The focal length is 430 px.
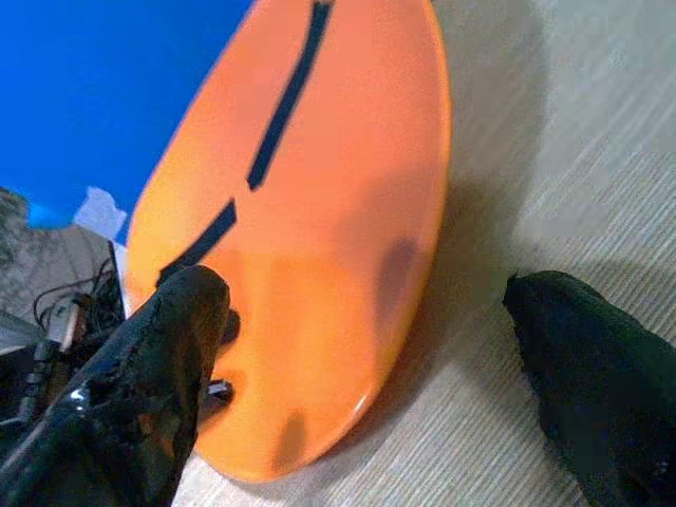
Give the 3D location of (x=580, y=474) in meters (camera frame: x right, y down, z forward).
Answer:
(0.043, 0.040, 0.076)

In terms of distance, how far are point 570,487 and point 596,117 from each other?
3.69 inches

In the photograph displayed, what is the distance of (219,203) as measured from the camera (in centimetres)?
22.7

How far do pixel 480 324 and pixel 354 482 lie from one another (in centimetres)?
5.6

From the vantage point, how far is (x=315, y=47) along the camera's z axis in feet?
0.631

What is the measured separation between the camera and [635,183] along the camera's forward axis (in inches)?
4.12

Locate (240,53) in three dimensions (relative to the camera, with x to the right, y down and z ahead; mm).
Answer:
(-58, -116, 250)

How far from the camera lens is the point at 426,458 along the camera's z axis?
107 mm

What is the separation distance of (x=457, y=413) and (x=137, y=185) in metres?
0.293

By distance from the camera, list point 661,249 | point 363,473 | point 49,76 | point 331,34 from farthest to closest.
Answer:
point 49,76, point 331,34, point 363,473, point 661,249

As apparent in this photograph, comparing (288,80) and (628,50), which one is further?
(288,80)

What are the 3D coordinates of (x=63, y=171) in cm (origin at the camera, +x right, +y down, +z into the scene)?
(-19.2, -5.5, 29.6)

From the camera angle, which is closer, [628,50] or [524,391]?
[524,391]

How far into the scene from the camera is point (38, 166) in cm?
28.9

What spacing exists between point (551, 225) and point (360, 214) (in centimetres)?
5.5

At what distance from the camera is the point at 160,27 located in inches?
11.03

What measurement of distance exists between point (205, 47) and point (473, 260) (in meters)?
0.261

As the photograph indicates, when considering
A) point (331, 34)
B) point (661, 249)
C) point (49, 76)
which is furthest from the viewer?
point (49, 76)

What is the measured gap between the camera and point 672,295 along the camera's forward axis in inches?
3.51

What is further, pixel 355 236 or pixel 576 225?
pixel 355 236

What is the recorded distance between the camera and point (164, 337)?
69 millimetres

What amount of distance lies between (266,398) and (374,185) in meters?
0.082

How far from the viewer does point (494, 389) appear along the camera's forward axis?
103mm
